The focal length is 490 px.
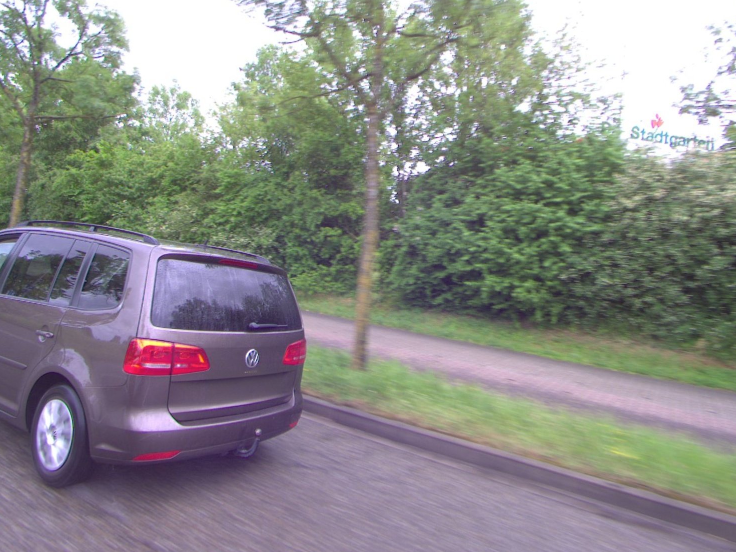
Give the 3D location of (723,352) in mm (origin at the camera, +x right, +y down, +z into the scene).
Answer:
(7585, 1565, 10255)

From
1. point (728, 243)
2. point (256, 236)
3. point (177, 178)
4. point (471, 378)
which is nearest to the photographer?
point (471, 378)

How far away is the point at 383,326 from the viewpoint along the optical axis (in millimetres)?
12567

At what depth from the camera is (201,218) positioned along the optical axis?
749 inches

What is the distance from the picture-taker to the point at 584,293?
1142 centimetres

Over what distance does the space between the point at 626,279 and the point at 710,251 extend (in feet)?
5.76

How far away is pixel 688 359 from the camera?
1037 centimetres

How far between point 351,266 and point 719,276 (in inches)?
381

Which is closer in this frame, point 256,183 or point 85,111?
point 85,111

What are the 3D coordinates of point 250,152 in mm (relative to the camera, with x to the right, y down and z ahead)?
(-4376, -4452, 18619)

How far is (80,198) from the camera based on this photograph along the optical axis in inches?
907

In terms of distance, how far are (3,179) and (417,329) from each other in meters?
27.5

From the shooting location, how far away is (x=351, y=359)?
6803 millimetres

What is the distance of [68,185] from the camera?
75.7ft

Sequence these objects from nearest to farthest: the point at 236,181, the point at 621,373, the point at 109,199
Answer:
the point at 621,373 < the point at 236,181 < the point at 109,199

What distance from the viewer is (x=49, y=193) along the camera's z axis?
23908 mm

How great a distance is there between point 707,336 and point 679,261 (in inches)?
69.0

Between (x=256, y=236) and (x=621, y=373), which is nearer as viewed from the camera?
(x=621, y=373)

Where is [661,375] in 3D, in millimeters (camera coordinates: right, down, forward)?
(5761, 1891, 9496)

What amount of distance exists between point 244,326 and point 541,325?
10.0 meters

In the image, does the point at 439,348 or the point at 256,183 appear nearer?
the point at 439,348

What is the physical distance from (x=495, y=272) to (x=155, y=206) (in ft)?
48.0

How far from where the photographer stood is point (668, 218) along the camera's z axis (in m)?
10.4
